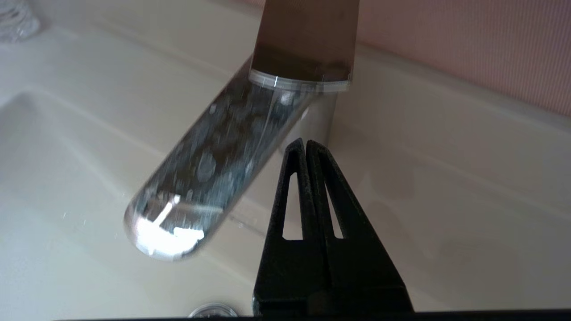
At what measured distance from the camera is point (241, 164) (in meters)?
0.12

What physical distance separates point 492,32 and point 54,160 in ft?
1.41

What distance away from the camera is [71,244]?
317 mm

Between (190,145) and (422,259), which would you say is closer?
(190,145)

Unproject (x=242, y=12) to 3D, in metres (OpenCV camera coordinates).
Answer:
(-0.035, -0.119, 0.227)

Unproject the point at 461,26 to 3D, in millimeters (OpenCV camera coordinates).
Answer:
(102, -79, 167)

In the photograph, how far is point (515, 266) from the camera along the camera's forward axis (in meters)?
0.20

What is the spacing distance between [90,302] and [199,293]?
11.1 cm

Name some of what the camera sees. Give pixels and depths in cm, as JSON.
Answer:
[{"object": "chrome faucet", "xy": [214, 169], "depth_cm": 11.7}]

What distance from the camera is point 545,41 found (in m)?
0.15

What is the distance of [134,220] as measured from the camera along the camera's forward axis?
0.11 meters

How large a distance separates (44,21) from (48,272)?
36.4cm

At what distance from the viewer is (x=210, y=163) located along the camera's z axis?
0.385 feet

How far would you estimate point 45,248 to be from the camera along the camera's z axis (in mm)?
311

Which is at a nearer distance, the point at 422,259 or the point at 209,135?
the point at 209,135

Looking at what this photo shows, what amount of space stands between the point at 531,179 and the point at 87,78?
0.41m

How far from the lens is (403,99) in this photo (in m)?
0.21

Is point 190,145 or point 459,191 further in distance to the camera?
point 459,191
